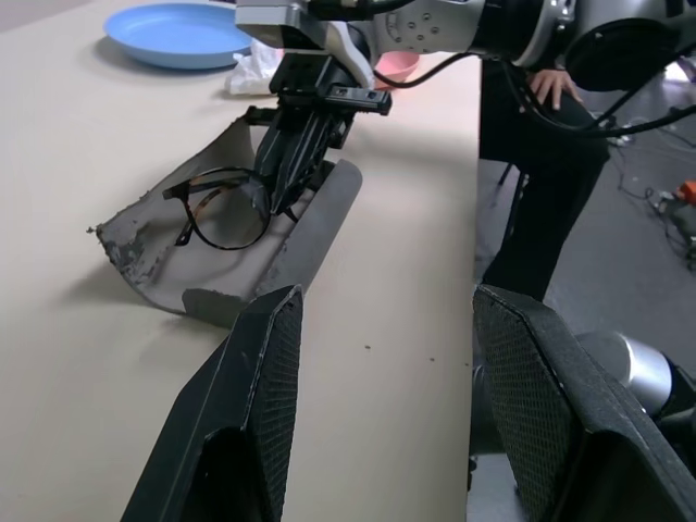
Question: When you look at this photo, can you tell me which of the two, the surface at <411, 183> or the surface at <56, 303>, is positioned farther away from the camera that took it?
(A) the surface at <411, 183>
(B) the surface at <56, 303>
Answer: A

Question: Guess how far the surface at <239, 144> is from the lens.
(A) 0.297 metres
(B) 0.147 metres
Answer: A

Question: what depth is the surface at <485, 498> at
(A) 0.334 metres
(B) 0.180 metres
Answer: B

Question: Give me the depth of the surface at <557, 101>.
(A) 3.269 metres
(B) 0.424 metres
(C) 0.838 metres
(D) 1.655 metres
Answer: C

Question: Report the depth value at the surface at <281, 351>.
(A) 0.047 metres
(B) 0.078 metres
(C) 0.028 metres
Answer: B

